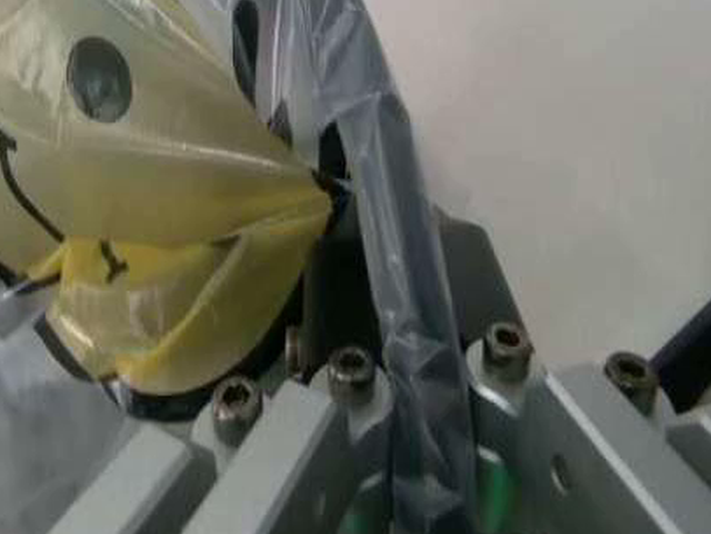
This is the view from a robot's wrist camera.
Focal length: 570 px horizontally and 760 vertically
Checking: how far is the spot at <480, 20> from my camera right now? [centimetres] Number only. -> 36.1
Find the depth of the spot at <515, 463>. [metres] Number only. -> 0.092
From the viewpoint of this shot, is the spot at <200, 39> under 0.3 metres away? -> yes
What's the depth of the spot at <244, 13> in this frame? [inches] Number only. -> 4.3
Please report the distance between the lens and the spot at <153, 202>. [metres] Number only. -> 0.120
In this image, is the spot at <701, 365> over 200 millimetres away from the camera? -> yes
